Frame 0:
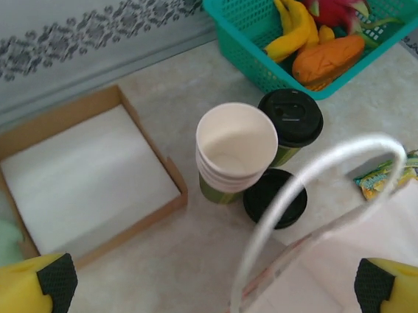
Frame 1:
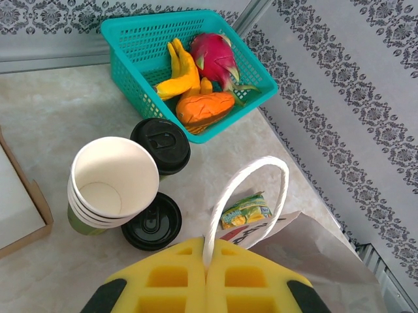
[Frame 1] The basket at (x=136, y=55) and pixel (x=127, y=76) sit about 4 in from each other.
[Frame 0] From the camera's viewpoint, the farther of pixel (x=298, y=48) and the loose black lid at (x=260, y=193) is pixel (x=298, y=48).
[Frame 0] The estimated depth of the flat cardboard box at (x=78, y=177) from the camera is 17 in.
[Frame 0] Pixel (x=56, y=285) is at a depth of 3 in.
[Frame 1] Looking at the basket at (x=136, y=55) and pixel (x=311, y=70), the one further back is pixel (x=311, y=70).
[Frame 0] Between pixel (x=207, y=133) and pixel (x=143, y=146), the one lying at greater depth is pixel (x=143, y=146).
